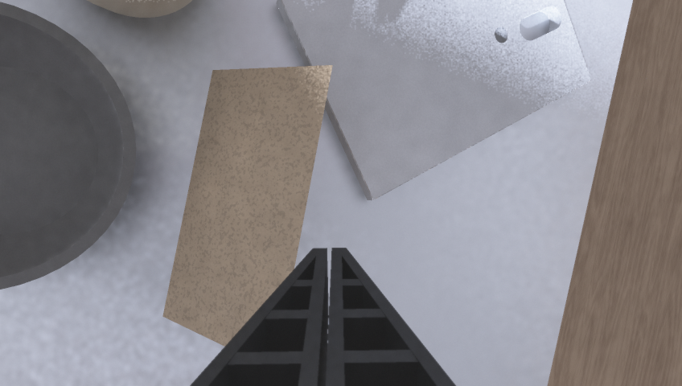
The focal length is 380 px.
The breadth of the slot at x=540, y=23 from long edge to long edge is 0.014 m.
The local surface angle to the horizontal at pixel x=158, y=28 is 0 degrees.
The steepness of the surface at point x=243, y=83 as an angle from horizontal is 48 degrees.
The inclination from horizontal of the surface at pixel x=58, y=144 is 0 degrees.
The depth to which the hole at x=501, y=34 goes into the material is 0.005 m.
